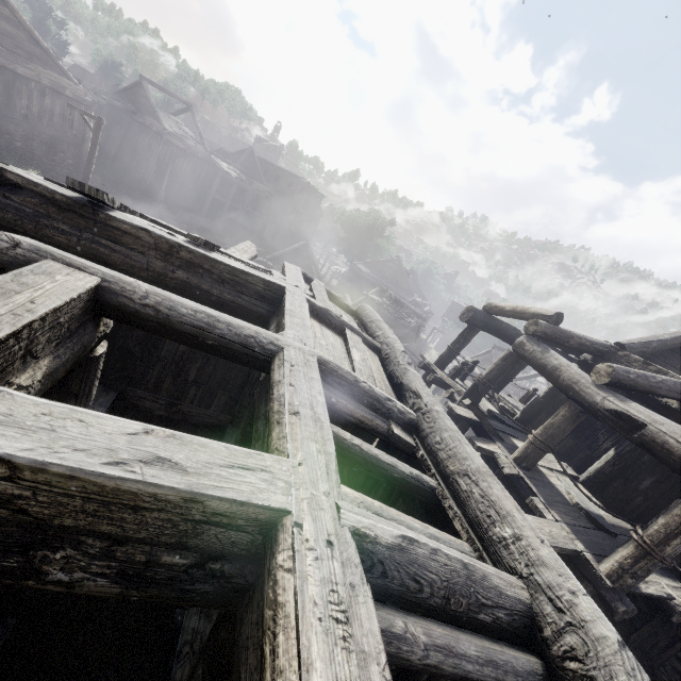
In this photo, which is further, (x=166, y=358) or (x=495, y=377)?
(x=495, y=377)

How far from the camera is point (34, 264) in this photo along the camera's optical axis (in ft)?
8.98

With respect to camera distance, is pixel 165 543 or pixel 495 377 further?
pixel 495 377

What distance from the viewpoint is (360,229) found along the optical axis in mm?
55500

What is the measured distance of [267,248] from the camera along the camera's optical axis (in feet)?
145

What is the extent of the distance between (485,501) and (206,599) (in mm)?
2535

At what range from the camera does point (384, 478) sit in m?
3.43

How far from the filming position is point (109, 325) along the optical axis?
3.49m

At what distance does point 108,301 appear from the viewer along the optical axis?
307 centimetres

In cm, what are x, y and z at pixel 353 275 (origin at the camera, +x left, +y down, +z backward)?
(-182, -894, -4650)

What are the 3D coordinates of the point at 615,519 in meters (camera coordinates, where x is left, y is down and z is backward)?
(-5.34, 3.48, -6.61)

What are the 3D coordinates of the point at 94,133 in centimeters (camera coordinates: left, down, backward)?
(1212, -1018, -1675)

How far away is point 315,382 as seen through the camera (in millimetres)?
3271

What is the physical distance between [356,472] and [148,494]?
4.78 meters

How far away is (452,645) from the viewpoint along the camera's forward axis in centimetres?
196

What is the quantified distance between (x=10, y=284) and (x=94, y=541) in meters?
1.89

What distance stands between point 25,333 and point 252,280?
12.3ft

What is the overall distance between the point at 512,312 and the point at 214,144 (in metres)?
77.4

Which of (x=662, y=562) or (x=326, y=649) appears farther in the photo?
(x=662, y=562)

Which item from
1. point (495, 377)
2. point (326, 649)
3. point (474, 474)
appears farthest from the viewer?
point (495, 377)

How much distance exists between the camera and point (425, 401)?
4.71 meters

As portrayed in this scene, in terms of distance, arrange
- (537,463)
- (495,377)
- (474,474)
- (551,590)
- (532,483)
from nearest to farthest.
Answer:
1. (551,590)
2. (474,474)
3. (532,483)
4. (537,463)
5. (495,377)

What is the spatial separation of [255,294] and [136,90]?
3728 centimetres
